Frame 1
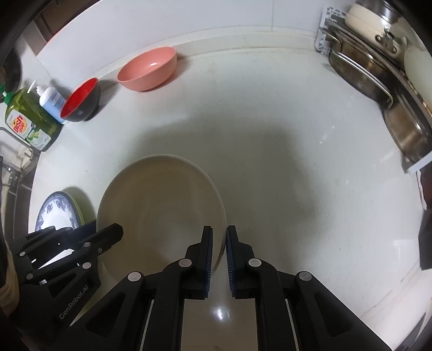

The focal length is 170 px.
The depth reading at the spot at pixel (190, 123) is 224 millimeters.
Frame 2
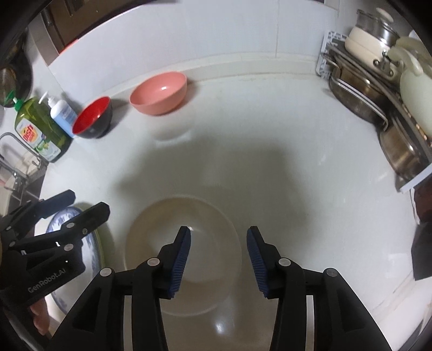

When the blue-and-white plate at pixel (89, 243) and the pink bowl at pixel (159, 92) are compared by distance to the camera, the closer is the blue-and-white plate.
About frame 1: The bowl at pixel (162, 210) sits 161 millimeters from the camera.
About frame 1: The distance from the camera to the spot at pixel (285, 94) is 230 millimeters.
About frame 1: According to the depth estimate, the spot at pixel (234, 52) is 290 millimeters from the camera.
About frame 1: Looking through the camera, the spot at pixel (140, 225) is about 156 millimeters away.
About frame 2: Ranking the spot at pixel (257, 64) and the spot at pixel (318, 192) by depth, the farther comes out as the spot at pixel (257, 64).
